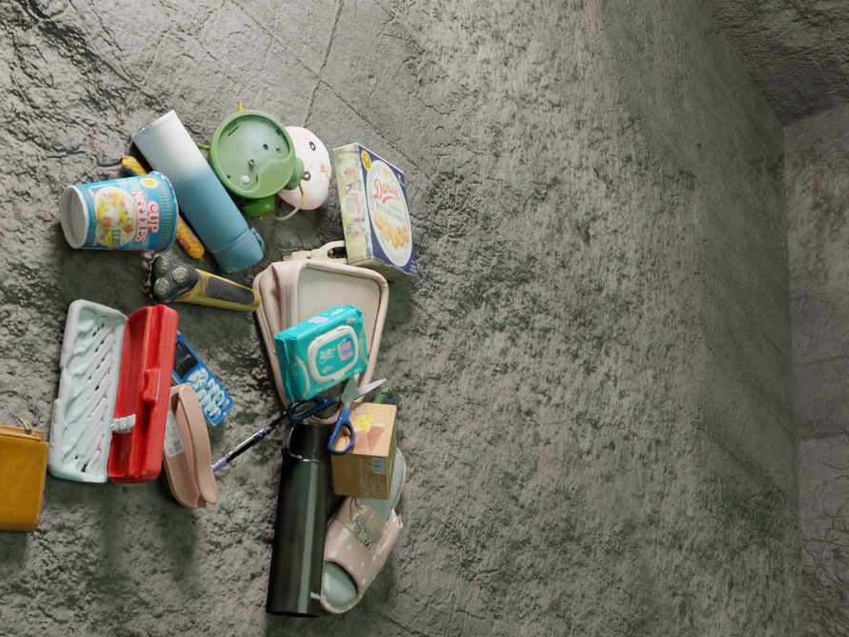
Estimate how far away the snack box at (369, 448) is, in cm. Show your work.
Edges: (363, 402), (363, 497)
Real size across the line of sight ≈ 13.0 cm
Size in the image = 497 − 402 = 95 px
Focal length ≈ 870 px
Distance = focal length × real size / size in the image = 870 × 13.0 / 95 = 119.1 cm
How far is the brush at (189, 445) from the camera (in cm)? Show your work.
Edges: (175, 386), (195, 508)
Real size across the line of sight ≈ 14.4 cm
Size in the image = √((195 − 175)² + (508 − 386)²) = 124 px
Distance = focal length × real size / size in the image = 870 × 14.4 / 124 = 101.0 cm
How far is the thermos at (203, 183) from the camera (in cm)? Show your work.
Edges: (151, 123), (249, 268)
Real size across the line of sight ≈ 22.4 cm
Size in the image = √((249 − 151)² + (268 − 123)²) = 175 px
Distance = focal length × real size / size in the image = 870 × 22.4 / 175 = 111.4 cm
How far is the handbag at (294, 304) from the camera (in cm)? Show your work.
Edges: (286, 261), (286, 405)
Real size across the line of sight ≈ 20.1 cm
Size in the image = 405 − 261 = 144 px
Distance = focal length × real size / size in the image = 870 × 20.1 / 144 = 121.4 cm
